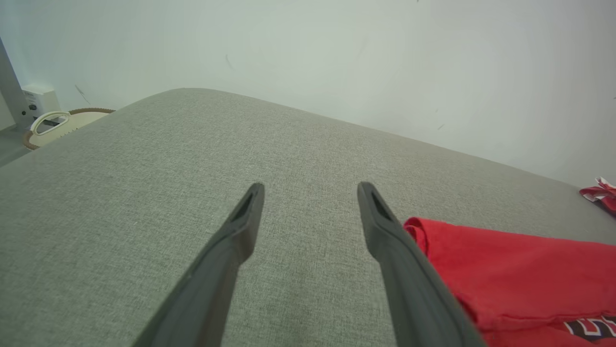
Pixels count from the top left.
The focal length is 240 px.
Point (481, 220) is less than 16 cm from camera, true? No
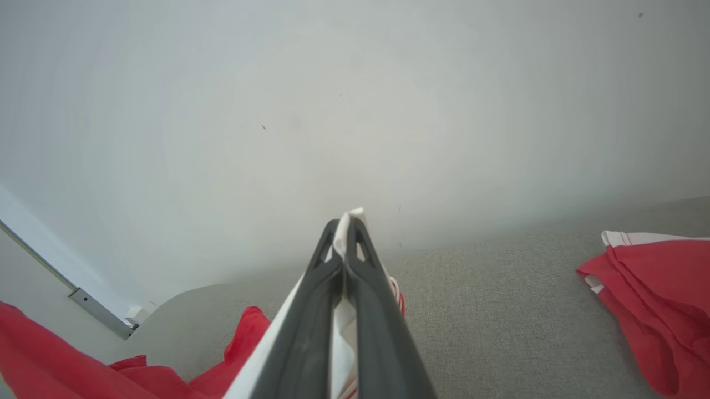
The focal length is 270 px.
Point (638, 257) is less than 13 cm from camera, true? No
